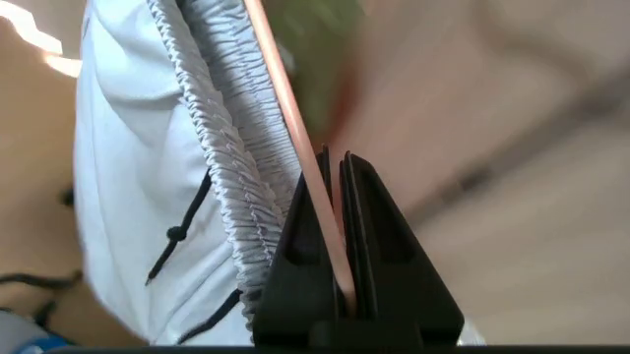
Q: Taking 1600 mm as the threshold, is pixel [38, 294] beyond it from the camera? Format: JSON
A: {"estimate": false}
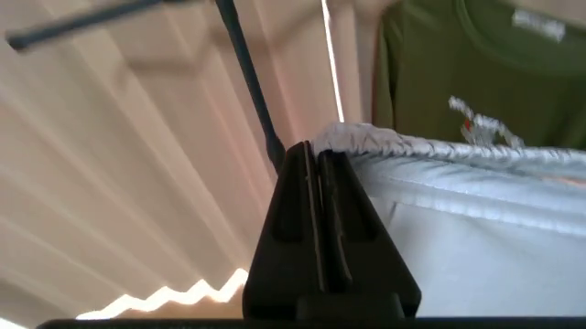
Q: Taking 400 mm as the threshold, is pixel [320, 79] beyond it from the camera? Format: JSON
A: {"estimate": true}
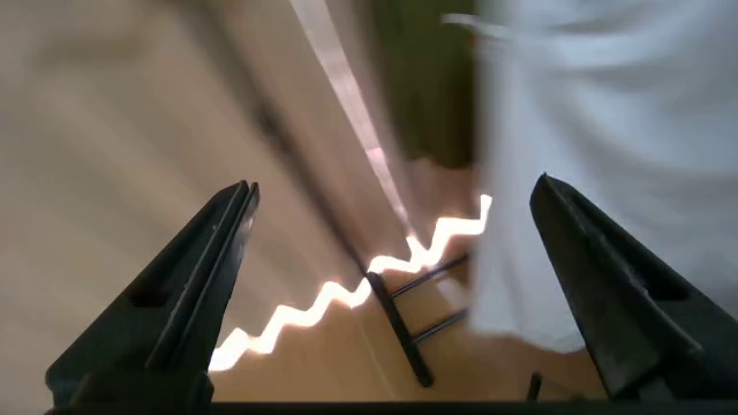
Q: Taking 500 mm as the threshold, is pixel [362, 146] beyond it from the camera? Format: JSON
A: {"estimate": true}
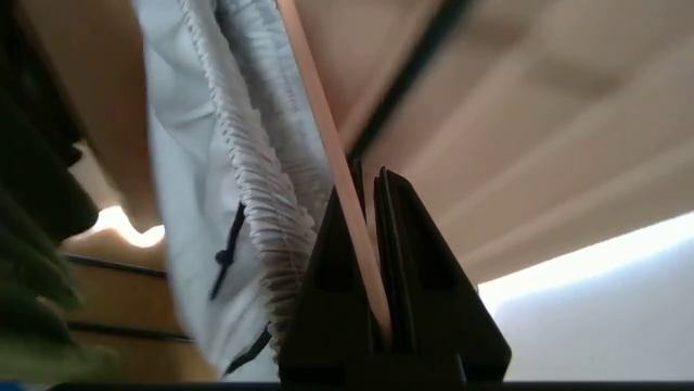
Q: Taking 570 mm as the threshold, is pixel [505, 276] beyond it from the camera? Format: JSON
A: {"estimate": true}
